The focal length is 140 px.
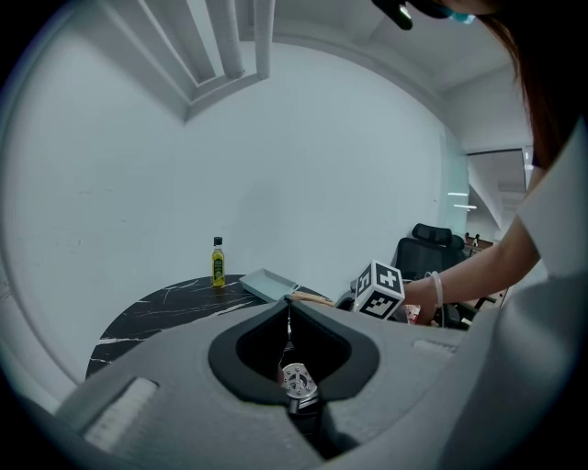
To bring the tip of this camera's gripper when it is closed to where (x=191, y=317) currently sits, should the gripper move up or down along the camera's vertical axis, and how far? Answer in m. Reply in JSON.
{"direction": "down", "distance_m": 0.210}

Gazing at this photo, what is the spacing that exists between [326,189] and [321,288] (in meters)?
0.736

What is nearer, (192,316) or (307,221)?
(192,316)

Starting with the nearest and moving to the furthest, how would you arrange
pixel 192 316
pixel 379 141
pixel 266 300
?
1. pixel 192 316
2. pixel 266 300
3. pixel 379 141

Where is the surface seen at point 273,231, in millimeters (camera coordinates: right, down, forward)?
(-114, -6, 889)

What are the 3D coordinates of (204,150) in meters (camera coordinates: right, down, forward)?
(-0.563, -0.540, 0.739)

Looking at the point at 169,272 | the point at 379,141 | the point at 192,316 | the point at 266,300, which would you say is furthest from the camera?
the point at 379,141

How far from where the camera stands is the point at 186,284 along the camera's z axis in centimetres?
48.5

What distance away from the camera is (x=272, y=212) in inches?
34.15

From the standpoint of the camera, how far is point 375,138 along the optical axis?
86.1 centimetres

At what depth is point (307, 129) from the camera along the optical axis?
799 millimetres

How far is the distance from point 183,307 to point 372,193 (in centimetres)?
125.7

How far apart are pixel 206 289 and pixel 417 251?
1.506m

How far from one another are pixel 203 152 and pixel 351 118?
1074mm

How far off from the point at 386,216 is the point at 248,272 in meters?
1.140

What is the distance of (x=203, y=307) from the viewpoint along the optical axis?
0.395m

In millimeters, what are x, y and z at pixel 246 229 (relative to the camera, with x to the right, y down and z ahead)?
(-284, -18, 865)

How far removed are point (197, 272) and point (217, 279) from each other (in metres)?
0.503

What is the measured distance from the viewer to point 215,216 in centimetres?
82.2

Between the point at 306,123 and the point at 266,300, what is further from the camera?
the point at 306,123

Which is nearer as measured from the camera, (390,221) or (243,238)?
(243,238)

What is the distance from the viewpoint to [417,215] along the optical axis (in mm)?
1043

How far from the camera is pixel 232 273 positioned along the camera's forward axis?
89.9 centimetres

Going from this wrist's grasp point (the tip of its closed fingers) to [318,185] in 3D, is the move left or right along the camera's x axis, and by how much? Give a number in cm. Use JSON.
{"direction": "right", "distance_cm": 17.2}

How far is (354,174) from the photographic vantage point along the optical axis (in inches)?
35.10

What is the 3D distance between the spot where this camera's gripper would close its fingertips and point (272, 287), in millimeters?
523

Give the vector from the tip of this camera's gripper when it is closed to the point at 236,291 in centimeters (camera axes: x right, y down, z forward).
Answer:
(-23.1, 18.9, 41.4)
